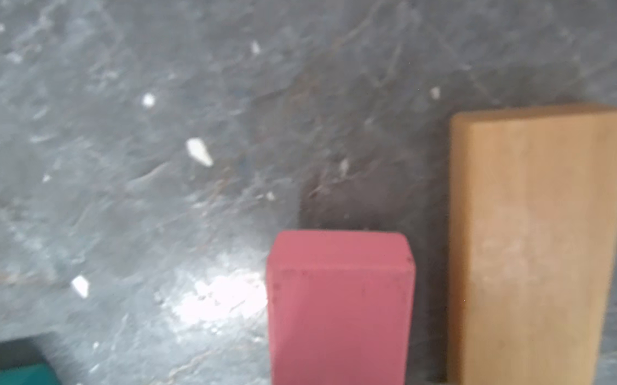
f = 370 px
Looking through the camera, the spot at (341, 299) is about 7.3 cm away.
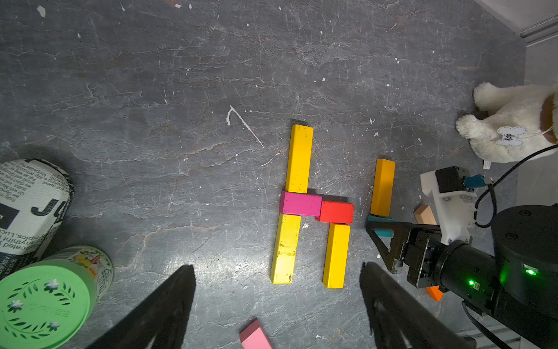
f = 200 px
Looking through the camera, the spot at (508, 142) is about 38.1 cm away.
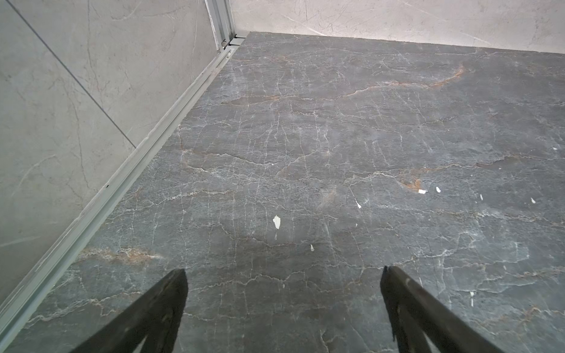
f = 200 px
Looking through the camera, the spot at (158, 303) is about 7.9 cm away.
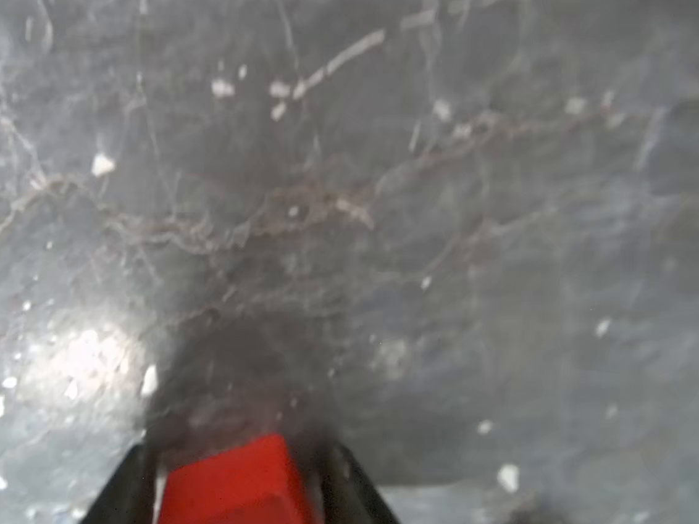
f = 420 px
Looking through the camera, the spot at (410, 155) is about 8.1 cm away.
